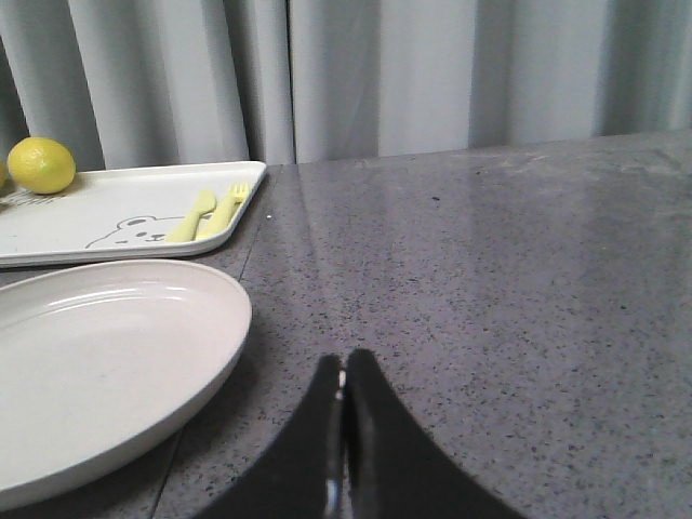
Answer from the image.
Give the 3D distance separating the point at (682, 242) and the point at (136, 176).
~58.2 cm

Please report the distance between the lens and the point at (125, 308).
Depth: 34.7 cm.

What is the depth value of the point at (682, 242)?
39.1 cm, roughly.

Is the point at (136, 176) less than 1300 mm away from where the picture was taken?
Yes

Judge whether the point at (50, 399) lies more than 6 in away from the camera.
Yes

